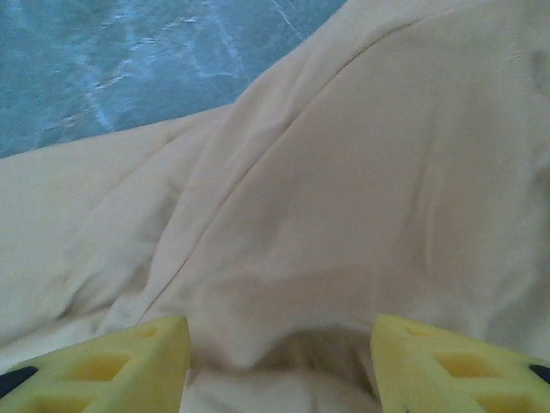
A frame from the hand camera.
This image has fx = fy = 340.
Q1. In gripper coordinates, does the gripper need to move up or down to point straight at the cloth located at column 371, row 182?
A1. Move up.

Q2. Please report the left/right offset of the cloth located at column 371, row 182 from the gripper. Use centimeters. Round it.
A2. Around 3 centimeters right.

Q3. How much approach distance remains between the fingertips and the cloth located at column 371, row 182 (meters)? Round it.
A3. Approximately 0.04 meters.

